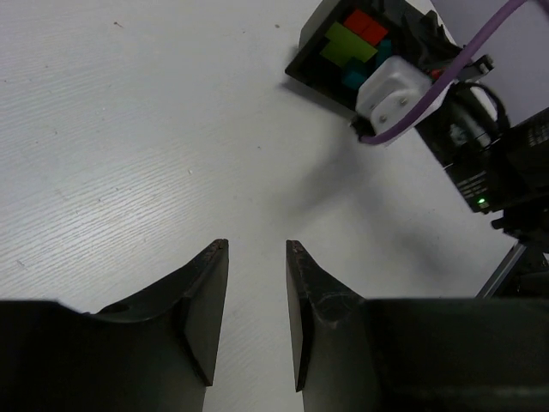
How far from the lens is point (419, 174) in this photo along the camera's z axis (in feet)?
1.669

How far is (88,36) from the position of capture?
0.342 metres

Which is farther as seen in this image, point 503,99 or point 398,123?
point 503,99

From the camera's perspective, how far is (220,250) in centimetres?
12.8

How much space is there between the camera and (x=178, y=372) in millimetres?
73

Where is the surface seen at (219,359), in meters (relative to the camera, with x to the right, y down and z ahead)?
(-0.047, 0.143, 0.320)

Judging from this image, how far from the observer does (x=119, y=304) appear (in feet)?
0.251

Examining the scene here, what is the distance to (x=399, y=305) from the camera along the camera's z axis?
0.109 ft

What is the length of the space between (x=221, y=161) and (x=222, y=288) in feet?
0.838

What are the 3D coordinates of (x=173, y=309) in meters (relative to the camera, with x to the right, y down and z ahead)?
(-0.020, 0.022, 0.073)

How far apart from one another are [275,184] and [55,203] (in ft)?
0.728

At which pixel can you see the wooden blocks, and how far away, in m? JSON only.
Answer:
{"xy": [352, 47], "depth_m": 0.416}

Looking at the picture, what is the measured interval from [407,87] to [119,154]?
0.860 feet

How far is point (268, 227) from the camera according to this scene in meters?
0.377

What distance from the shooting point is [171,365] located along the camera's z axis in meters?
0.068

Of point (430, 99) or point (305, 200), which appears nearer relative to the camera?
point (430, 99)

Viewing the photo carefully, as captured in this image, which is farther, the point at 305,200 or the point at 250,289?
the point at 305,200

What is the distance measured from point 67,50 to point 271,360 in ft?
1.218
